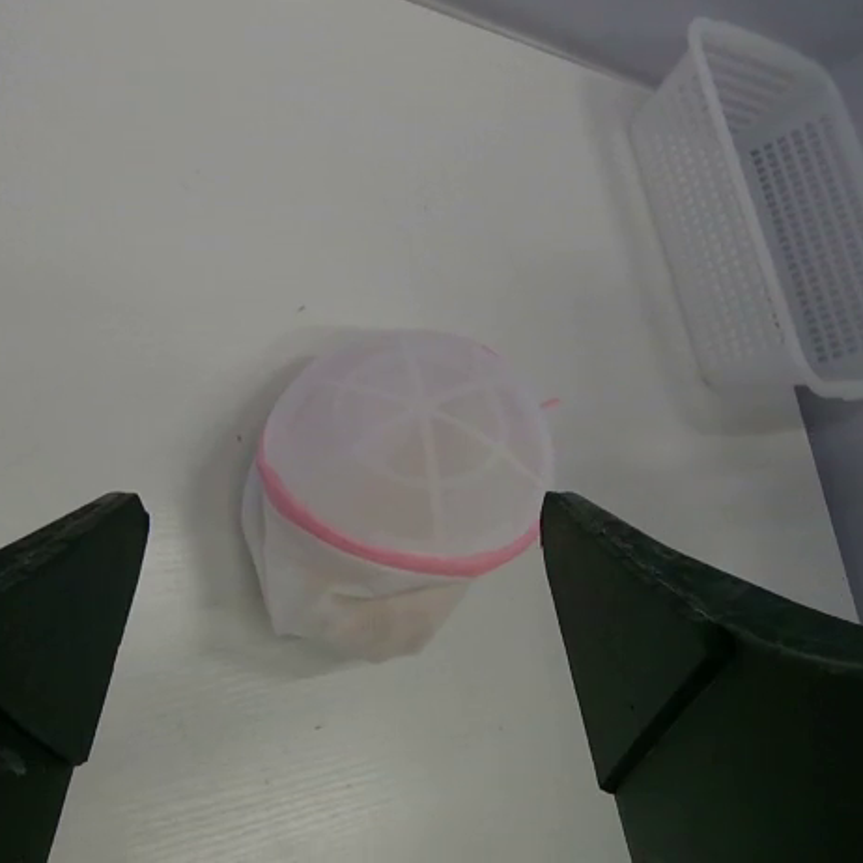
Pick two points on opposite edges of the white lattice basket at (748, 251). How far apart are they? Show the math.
Physical size ≈ 34.3 cm
Edges: (702, 19), (827, 395)
Size in pixels = √((827 − 702)² + (395 − 19)²) = 396 px
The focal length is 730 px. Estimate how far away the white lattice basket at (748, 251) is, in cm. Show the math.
Depth = focal length × physical size / size in pixels = 730 × 34.3 / 396 = 63.2 cm
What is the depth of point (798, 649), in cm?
6.9
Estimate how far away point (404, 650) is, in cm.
37.8
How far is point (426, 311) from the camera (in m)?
0.512
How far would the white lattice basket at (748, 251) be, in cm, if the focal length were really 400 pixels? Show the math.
Depth = focal length × physical size / size in pixels = 400 × 34.3 / 396 = 34.6 cm
